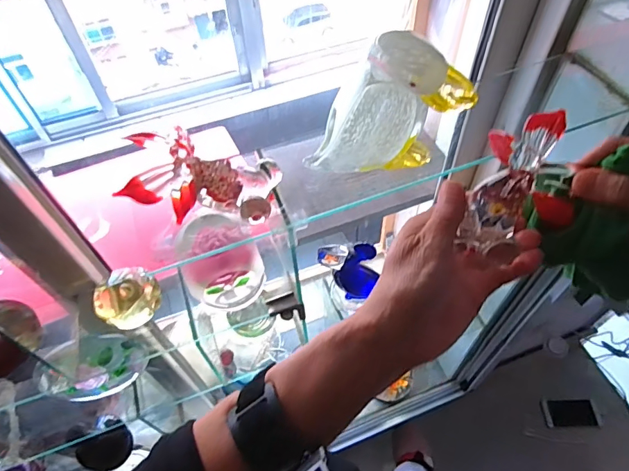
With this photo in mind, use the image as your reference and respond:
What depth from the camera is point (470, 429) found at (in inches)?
44.88

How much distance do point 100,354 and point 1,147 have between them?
0.813 feet

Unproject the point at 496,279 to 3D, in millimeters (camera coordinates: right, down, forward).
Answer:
(124, 30, 300)

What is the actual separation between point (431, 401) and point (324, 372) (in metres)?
0.902

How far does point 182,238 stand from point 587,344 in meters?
1.226

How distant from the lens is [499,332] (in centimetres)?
83.1

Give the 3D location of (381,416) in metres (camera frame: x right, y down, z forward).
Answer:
(0.159, 0.428, 1.044)

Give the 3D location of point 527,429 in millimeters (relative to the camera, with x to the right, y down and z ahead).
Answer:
(550, 502, 1140)

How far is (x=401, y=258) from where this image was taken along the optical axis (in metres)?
0.276

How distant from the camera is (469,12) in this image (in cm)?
59.8

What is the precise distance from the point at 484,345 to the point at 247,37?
135.6 centimetres

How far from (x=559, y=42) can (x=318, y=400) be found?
0.438 m

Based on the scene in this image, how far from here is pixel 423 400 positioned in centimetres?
106.2

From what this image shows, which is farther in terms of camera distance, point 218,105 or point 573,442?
point 218,105

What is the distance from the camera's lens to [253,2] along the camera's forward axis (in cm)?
155.8

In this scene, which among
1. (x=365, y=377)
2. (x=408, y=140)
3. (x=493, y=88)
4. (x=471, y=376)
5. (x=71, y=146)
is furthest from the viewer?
(x=71, y=146)

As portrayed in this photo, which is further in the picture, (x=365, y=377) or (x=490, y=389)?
(x=490, y=389)

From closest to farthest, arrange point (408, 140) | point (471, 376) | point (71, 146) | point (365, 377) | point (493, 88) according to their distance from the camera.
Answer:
point (365, 377) → point (408, 140) → point (493, 88) → point (471, 376) → point (71, 146)

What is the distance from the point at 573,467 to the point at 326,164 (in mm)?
1182

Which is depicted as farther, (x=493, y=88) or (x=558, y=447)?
(x=558, y=447)

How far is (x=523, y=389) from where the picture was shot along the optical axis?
115.5cm

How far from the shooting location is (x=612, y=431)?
43.93 inches

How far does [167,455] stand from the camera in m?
0.270
